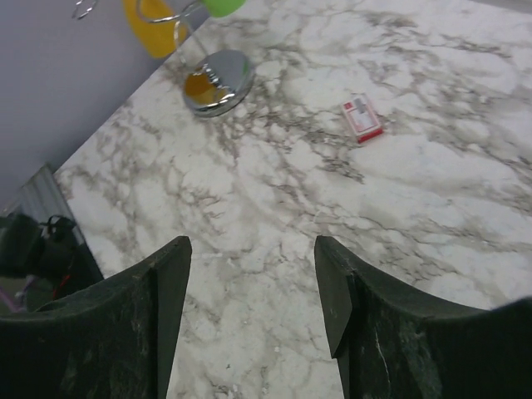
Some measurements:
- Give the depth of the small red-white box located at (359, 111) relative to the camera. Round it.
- I'd say 46 cm.
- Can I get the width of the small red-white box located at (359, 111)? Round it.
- Approximately 4 cm.
